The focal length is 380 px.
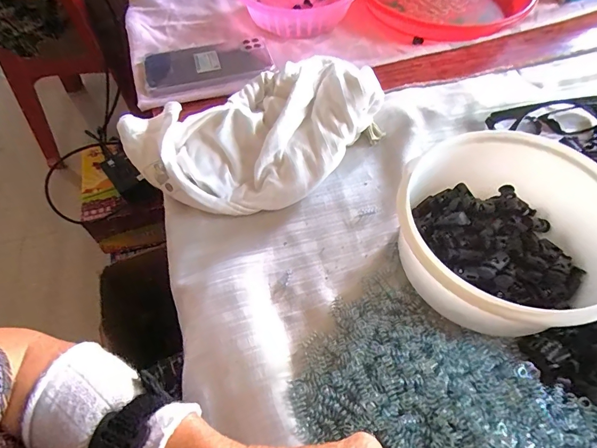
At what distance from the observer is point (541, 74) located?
485 mm

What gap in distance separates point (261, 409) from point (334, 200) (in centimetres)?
20.6

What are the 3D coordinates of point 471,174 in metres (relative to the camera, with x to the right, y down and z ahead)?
(0.157, -0.045, 0.347)

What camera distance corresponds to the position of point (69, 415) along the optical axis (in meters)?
0.223

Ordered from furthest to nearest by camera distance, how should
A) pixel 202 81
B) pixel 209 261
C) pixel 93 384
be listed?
pixel 202 81
pixel 209 261
pixel 93 384

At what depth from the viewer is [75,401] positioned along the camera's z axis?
0.227 meters

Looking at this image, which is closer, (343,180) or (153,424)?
(153,424)

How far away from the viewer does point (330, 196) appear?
392 millimetres

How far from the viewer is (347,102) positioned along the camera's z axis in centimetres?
37.2

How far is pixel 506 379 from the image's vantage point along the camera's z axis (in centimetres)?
27.5

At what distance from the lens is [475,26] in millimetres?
514

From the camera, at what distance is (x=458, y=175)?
13.73 inches

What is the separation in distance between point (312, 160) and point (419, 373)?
0.210m

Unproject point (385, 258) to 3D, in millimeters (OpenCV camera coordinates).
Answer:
(79, 32, 346)

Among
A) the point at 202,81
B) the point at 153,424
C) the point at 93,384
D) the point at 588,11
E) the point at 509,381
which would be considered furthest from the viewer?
the point at 588,11

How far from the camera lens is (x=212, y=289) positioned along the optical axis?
1.058 ft

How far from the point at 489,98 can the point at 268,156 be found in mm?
272

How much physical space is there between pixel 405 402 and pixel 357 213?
0.178 meters

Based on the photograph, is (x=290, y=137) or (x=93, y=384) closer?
(x=93, y=384)

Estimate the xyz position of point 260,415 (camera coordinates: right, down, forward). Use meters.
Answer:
(-0.028, 0.138, 0.271)

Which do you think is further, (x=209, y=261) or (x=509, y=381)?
(x=209, y=261)

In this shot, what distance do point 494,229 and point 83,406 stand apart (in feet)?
1.049

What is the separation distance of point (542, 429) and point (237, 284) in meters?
0.243
